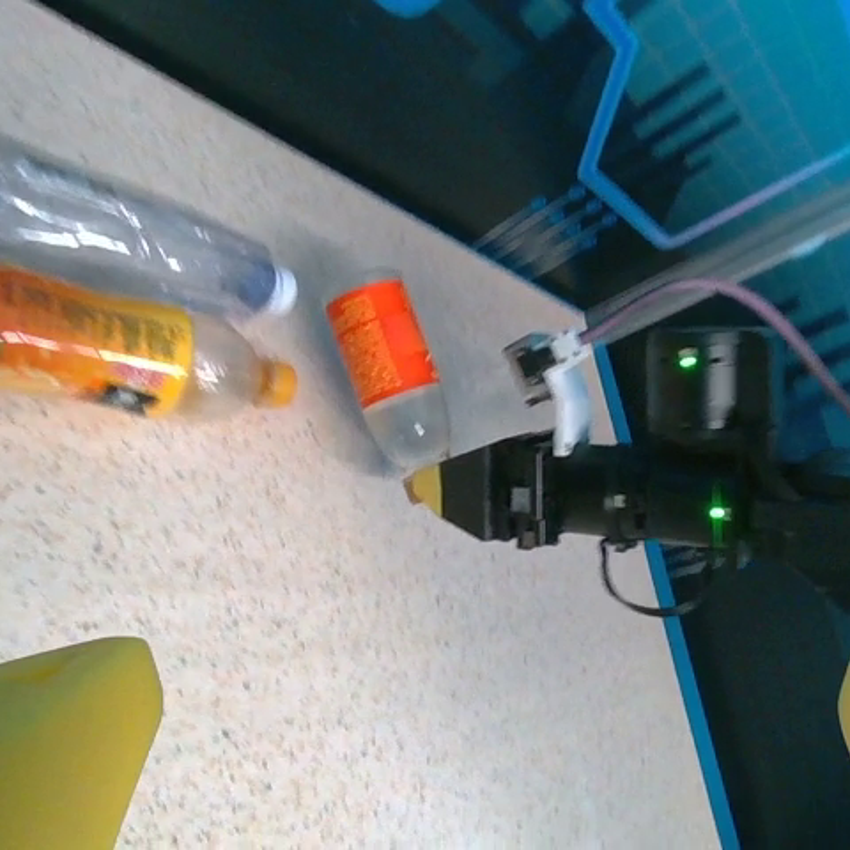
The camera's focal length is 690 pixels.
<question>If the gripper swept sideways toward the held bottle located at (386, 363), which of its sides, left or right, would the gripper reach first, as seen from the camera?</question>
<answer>right</answer>
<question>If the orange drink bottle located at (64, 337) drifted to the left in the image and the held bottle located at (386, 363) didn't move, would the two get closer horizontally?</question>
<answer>no</answer>
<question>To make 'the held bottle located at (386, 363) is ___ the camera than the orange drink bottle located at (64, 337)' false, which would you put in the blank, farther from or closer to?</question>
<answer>closer to</answer>
